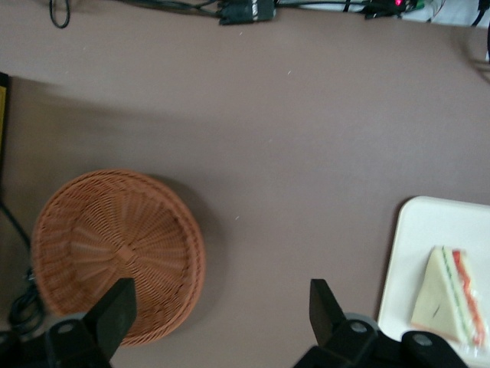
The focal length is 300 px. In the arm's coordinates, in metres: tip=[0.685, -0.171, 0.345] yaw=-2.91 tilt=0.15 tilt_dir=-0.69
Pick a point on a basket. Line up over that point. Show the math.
Basket: pixel (115, 249)
Where the gripper would land: (257, 209)
Error right in the picture ≈ -0.251 m
Error up in the picture ≈ -0.070 m
Picture right, in the arm's axes = (cos(yaw), sin(yaw)) = (cos(-2.91), sin(-2.91)) = (-0.973, -0.230)
Picture up, in the arm's axes = (-sin(yaw), cos(yaw)) = (0.230, -0.973)
Move = error right · picture right + error up · picture up = -0.251 · (-0.973, -0.230) + (-0.070) · (0.230, -0.973) = (0.228, 0.126) m
Goal = tip + move = (0.685, -0.171) + (0.228, 0.126) = (0.913, -0.045) m
Length of the move = √(0.228² + 0.126²) = 0.260 m
Lined up already (within 0.02 m)? 0.260 ≥ 0.02, so no
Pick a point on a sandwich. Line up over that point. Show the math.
Sandwich: pixel (452, 295)
Where the gripper would land: (257, 209)
Error right in the picture ≈ 0.289 m
Error up in the picture ≈ -0.122 m
Picture right, in the arm's axes = (cos(yaw), sin(yaw)) = (cos(-2.91), sin(-2.91)) = (-0.973, -0.230)
Picture up, in the arm's axes = (-sin(yaw), cos(yaw)) = (0.230, -0.973)
Move = error right · picture right + error up · picture up = 0.289 · (-0.973, -0.230) + (-0.122) · (0.230, -0.973) = (-0.309, 0.052) m
Goal = tip + move = (0.685, -0.171) + (-0.309, 0.052) = (0.376, -0.119) m
Length of the move = √((-0.309)² + 0.052²) = 0.313 m
Lined up already (within 0.02 m)? 0.313 ≥ 0.02, so no
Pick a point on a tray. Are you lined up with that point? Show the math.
Tray: pixel (417, 254)
Where the gripper would land: (257, 209)
Error right in the picture ≈ 0.265 m
Error up in the picture ≈ -0.076 m
Picture right, in the arm's axes = (cos(yaw), sin(yaw)) = (cos(-2.91), sin(-2.91)) = (-0.973, -0.230)
Picture up, in the arm's axes = (-sin(yaw), cos(yaw)) = (0.230, -0.973)
Move = error right · picture right + error up · picture up = 0.265 · (-0.973, -0.230) + (-0.076) · (0.230, -0.973) = (-0.275, 0.013) m
Goal = tip + move = (0.685, -0.171) + (-0.275, 0.013) = (0.410, -0.158) m
Length of the move = √((-0.275)² + 0.013²) = 0.275 m
Lined up (within 0.02 m)? 0.275 ≥ 0.02, so no
